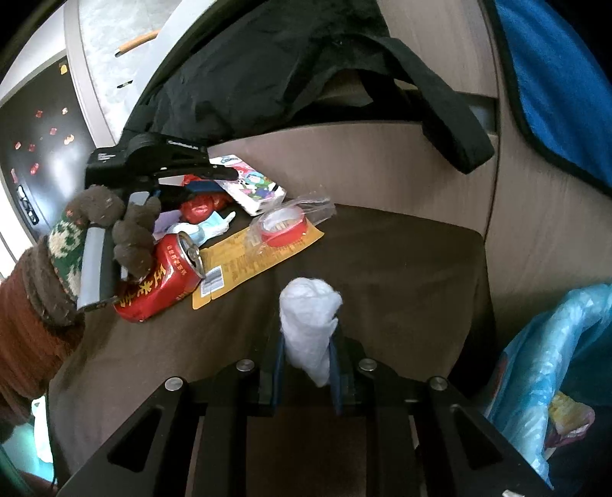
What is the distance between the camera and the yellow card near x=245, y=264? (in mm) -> It's 228 mm away.
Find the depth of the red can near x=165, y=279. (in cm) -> Looks like 19 cm.
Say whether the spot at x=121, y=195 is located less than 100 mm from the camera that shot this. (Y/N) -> N
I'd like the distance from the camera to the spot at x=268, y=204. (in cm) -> It's roughly 27 cm from the lens.
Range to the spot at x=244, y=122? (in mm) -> Close to 250 mm.
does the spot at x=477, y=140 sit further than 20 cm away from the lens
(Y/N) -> N
